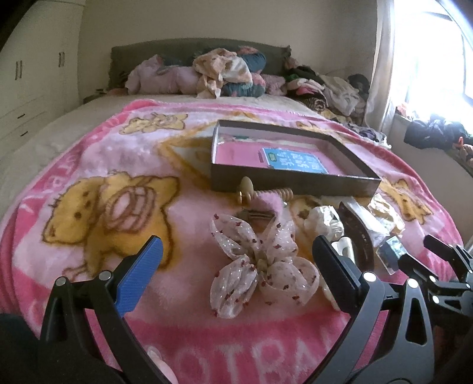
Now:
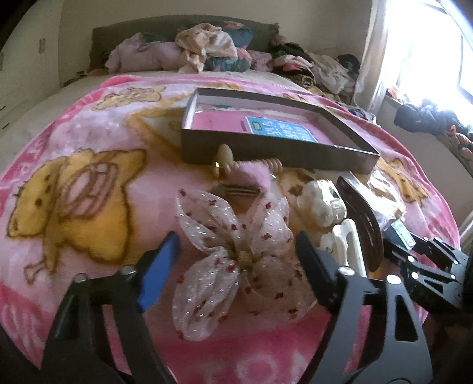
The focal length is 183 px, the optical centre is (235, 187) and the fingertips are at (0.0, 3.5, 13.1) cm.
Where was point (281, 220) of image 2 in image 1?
[289, 236]
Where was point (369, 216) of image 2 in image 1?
[364, 234]
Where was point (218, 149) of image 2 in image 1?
[241, 180]
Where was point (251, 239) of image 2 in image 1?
[266, 249]
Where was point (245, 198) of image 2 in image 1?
[263, 221]
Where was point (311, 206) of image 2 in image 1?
[314, 226]
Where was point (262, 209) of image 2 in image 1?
[274, 228]
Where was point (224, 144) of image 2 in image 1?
[246, 176]
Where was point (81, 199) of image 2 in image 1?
[125, 217]
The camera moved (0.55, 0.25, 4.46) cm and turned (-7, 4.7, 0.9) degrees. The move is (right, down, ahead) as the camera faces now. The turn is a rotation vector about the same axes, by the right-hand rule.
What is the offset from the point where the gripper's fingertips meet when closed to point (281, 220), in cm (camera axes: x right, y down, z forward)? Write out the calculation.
In image 1: (289, 236)
Lens distortion: small
Corrected for the turn = (289, 236) rotated by (7, -4.7, -0.9) degrees = (272, 211)
Shift in x = 272 - 281 = -9 px, too small to triangulate
Depth: about 11.8 cm
Right of the camera: about 3.1 cm
Down from the camera: about 2.2 cm
From the fingertips = (right, down, depth) - fingertips = (3.1, 2.2, 11.8) - (0.0, 3.5, 13.1) = (3.1, -1.3, -1.3) cm
Between the fingers? maybe
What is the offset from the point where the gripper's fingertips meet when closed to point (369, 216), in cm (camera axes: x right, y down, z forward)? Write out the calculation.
In image 1: (364, 234)
Lens distortion: too large to triangulate
Depth: about 14.0 cm
Right of the camera: about 12.9 cm
Down from the camera: about 2.8 cm
From the fingertips = (right, down, depth) - fingertips = (12.9, 2.8, 14.0) - (0.0, 3.5, 13.1) = (12.9, -0.7, 0.9) cm
Between the fingers? no
